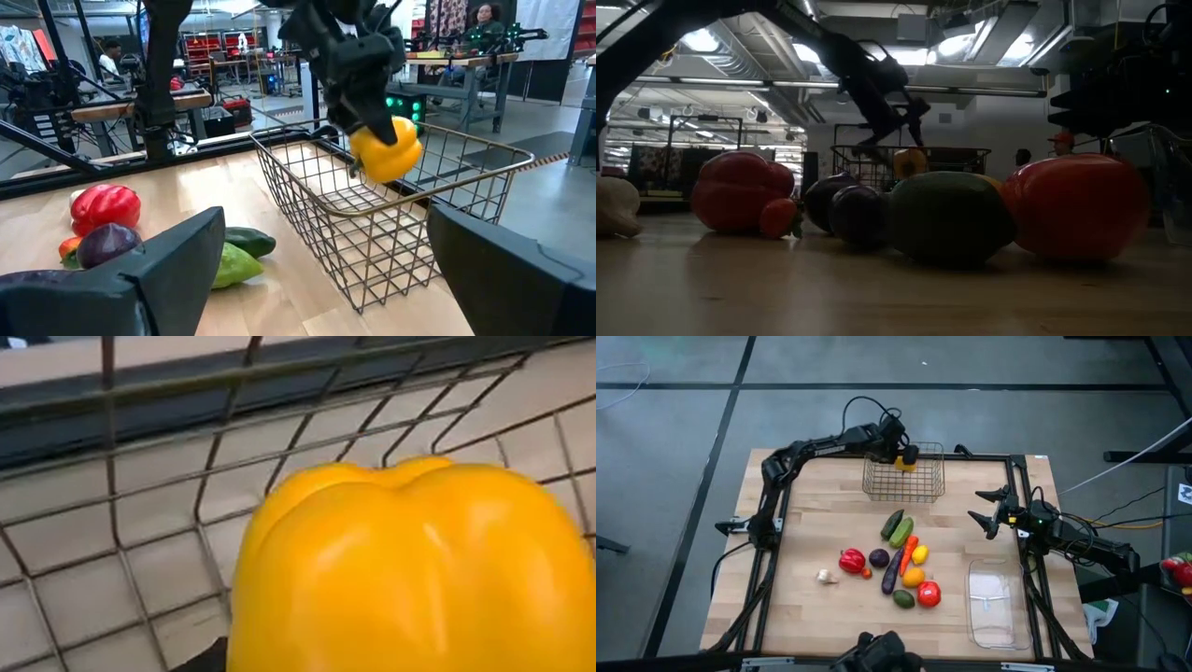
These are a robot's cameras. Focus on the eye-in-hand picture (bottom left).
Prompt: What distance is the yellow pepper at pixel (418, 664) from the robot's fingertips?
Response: The gap is 1.0in.

